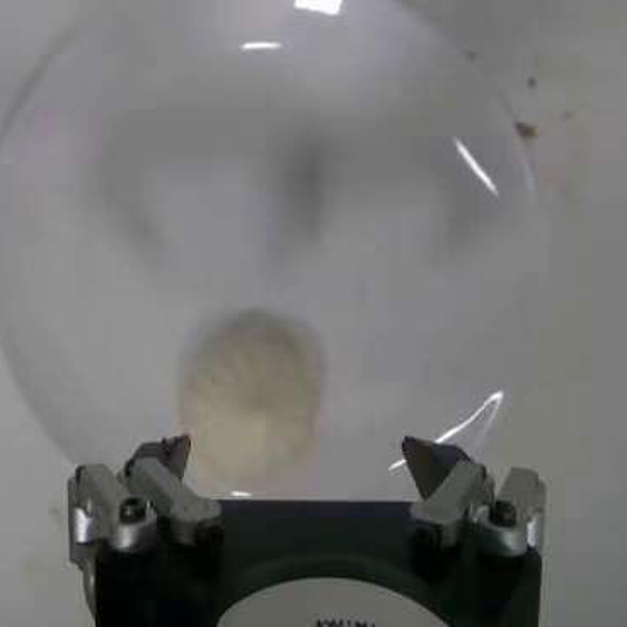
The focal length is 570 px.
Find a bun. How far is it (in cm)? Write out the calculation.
Location: (253, 384)
Edge pixels: (217, 335), (283, 468)
Size in the image = √((283 − 217)² + (468 − 335)²) = 148 px
Physical size ≈ 8.9 cm
Distance = focal length × physical size ÷ size in the image = 570 × 8.9 ÷ 148 = 34.3 cm
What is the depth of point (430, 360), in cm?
34.9
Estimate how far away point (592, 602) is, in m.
0.384
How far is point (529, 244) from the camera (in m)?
0.349
